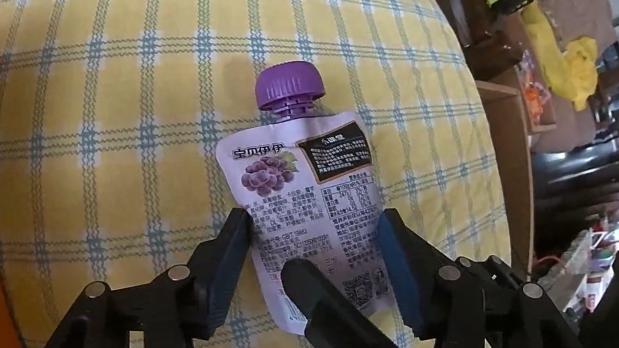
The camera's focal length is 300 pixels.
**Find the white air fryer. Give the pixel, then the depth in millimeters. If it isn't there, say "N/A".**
N/A

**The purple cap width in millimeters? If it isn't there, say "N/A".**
Something like 30 millimeters.

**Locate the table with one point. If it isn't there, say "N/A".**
[364, 32]

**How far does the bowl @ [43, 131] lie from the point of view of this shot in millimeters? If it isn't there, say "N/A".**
N/A

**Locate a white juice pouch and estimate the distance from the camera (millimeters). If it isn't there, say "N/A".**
[301, 195], 119 millimeters

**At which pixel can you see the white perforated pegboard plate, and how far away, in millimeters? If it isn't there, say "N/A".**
N/A

